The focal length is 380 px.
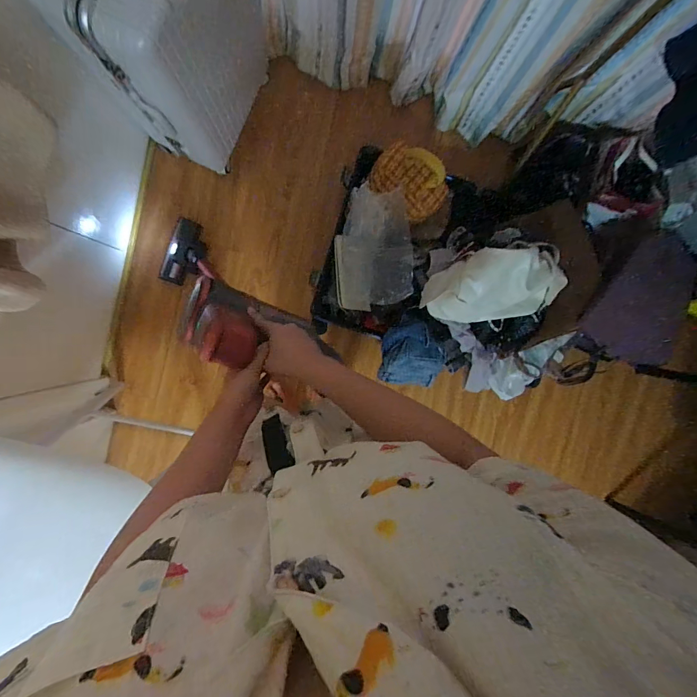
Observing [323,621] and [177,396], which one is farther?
[177,396]

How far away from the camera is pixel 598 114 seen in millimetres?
1236

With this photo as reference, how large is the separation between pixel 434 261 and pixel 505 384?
1.396ft

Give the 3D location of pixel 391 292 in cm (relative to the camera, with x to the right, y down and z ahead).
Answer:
(13.2, -17.2, 117.9)

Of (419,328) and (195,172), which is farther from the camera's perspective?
(195,172)

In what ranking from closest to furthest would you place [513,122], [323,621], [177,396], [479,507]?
[323,621], [479,507], [513,122], [177,396]

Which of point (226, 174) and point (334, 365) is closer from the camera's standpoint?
point (334, 365)

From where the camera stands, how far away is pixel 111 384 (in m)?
1.31

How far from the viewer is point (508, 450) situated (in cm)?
129.9

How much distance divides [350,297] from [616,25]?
0.90 meters

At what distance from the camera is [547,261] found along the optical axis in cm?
98.3

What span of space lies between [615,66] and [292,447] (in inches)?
56.35

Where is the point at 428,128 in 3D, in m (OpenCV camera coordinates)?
(0.273, -0.750, 1.330)

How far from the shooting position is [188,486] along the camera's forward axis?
16.27 inches

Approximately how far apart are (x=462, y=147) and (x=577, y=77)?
393 millimetres

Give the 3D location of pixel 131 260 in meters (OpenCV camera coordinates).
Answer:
(-0.739, -0.298, 1.292)

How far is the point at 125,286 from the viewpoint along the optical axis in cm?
129.3

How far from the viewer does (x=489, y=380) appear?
116.5cm

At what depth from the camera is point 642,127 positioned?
1.16m

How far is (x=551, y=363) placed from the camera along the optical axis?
117.9 centimetres

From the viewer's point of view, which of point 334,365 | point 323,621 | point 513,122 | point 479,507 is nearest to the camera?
point 323,621

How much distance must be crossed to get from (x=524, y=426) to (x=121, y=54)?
1426 millimetres

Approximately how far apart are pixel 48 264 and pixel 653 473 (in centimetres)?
167.3
